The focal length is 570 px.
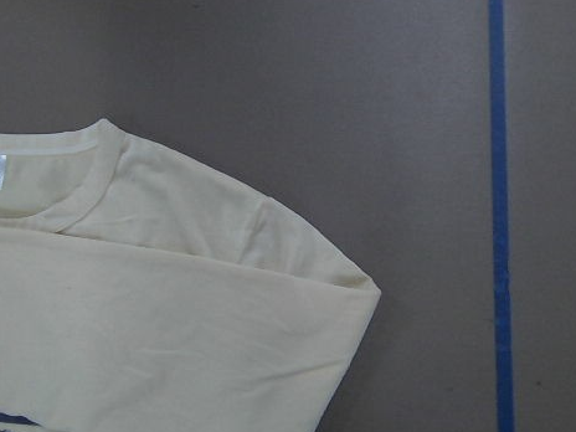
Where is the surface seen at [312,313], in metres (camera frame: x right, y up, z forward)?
(0.015, -0.062, 0.362)

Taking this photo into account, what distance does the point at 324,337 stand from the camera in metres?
0.358

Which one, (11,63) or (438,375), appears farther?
(11,63)

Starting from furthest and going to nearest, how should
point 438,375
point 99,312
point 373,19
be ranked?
point 373,19, point 99,312, point 438,375

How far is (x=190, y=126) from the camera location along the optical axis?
0.410 m

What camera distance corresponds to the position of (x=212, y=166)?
40.2 centimetres

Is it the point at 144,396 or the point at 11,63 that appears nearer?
the point at 144,396

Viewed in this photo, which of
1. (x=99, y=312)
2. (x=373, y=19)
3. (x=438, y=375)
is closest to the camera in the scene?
(x=438, y=375)

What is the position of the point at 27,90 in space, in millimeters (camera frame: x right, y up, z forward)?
(-191, 92, 428)

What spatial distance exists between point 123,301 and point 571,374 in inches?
11.50

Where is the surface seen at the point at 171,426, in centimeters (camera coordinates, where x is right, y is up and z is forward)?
(-7.4, -13.3, 36.0)

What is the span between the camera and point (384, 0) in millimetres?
415

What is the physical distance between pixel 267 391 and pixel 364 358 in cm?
6.5

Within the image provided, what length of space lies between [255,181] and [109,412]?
7.08 inches

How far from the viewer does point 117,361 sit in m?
0.377

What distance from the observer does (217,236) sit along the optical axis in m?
0.388

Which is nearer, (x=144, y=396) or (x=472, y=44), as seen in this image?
(x=144, y=396)

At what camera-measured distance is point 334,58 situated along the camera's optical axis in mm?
409

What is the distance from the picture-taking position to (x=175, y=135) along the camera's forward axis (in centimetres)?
40.9

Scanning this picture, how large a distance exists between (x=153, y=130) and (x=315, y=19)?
14.1 centimetres

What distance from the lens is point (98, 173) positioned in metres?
0.407

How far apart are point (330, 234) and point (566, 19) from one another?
0.221 meters

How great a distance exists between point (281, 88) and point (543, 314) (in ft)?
0.758
